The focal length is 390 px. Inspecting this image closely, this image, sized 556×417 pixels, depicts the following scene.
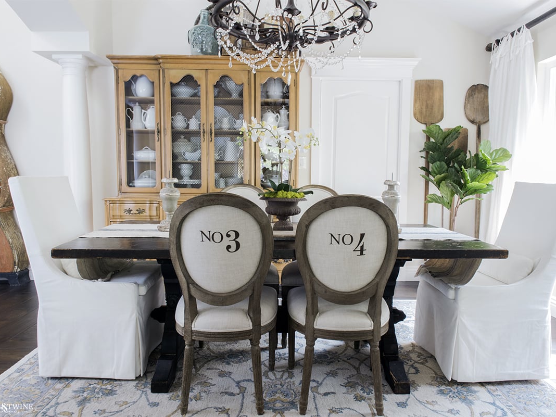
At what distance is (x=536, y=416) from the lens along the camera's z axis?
1690 mm

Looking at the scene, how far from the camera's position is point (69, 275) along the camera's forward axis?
2027 mm

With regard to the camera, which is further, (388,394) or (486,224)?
(486,224)

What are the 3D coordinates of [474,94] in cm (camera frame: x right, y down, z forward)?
(193, -112, 385)

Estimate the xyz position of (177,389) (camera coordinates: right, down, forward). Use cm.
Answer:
(-49, 88, 190)

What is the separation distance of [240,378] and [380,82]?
2.97 metres

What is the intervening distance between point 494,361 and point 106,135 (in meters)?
3.69

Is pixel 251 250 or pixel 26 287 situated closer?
pixel 251 250

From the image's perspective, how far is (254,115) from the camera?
3.61m

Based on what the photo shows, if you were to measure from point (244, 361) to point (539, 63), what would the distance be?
323cm

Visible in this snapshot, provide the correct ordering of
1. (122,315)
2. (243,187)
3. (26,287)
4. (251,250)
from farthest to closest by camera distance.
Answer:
(26,287) → (243,187) → (122,315) → (251,250)

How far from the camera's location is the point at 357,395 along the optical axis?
185cm

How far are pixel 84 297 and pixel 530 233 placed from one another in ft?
7.55

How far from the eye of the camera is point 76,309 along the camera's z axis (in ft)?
6.38

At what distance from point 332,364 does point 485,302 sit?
857 millimetres

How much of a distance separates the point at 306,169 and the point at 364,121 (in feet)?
2.41

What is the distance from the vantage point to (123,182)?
3.59 m

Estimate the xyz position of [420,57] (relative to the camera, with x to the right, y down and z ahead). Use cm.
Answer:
(140, -149, 385)

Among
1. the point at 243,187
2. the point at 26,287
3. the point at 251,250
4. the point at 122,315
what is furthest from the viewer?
the point at 26,287

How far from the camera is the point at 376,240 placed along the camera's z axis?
160cm

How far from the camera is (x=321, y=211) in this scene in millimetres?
1563

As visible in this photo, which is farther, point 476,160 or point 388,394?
point 476,160

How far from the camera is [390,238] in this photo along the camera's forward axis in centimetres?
160
